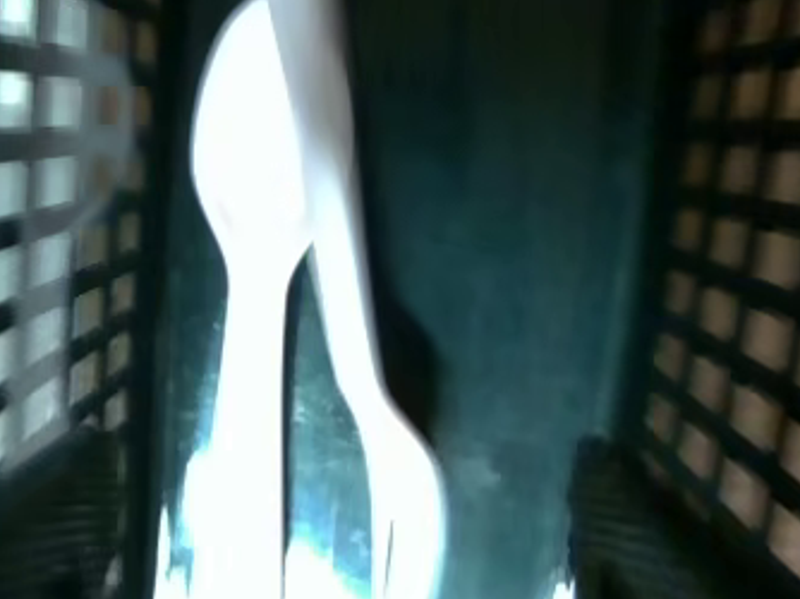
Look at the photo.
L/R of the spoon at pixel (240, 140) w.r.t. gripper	left
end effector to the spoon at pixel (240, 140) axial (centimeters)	8
